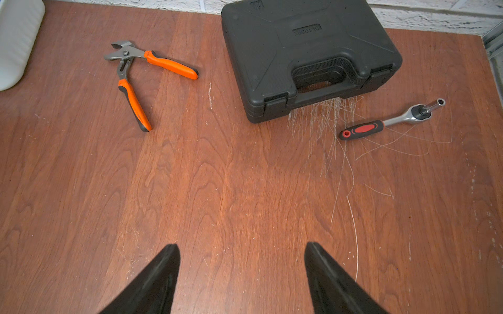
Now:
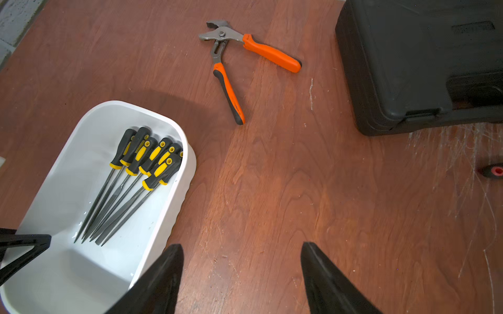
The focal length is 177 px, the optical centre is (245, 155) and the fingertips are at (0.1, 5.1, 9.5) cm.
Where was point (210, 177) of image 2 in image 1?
[123, 185]
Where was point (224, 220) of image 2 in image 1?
[138, 222]
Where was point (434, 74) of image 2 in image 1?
[282, 67]
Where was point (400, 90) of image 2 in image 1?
[258, 82]
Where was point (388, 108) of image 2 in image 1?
[251, 97]
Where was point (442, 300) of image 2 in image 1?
[321, 243]
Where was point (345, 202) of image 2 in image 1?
[243, 182]
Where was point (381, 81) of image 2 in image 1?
[245, 77]
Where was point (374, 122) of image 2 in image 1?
[249, 110]
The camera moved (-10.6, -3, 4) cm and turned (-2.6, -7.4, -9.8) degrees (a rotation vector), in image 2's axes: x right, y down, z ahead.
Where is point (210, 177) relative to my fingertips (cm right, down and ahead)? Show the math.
Same point in image 1: (123, 185)
Lens distortion: small
Corrected for the turn = (123, 185) rotated by (2.6, 7.4, 9.8) degrees = (152, 157)
Shift in x = 152 - 210 = -58 px
Pixels from centre = 152 - 245 = -93 px
Depth = (focal length * move right - pixels from centre * move ahead) / shift = (177 * (-10.6) - (-93) * 4) / (-58) = (-1876.2 - (-372)) / (-58) = -1504.2 / (-58) = 25.9 cm
Right of the camera = (x - centre x) * depth / focal length = (210 - 245) * 25.9 / 177 = -5.1 cm
Down from the camera = (y - centre y) * depth / focal length = (177 - 155) * 25.9 / 177 = 3.2 cm
Offset = (right, down, depth) - fingertips = (-5.1, 3.2, 25.9) - (0.1, 5.1, 9.5) = (-5.2, -1.9, 16.4) cm
Would the fingertips close on that exact spot? no
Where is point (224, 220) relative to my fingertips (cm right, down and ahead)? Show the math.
Same point in image 1: (138, 222)
Lens distortion: small
Corrected for the turn = (138, 222) rotated by (2.6, 7.4, 9.8) degrees = (160, 193)
Shift in x = 160 - 224 = -64 px
Pixels from centre = 160 - 245 = -85 px
Depth = (focal length * move right - pixels from centre * move ahead) / shift = (177 * (-10.6) - (-85) * 4) / (-64) = (-1876.2 - (-340)) / (-64) = -1536.2 / (-64) = 24.0 cm
Right of the camera ≈ -2.9 cm
Down from the camera ≈ 8.4 cm
Offset = (right, down, depth) - fingertips = (-2.9, 8.4, 24.0) - (0.1, 5.1, 9.5) = (-3.0, 3.3, 14.5) cm
Would the fingertips close on that exact spot? no
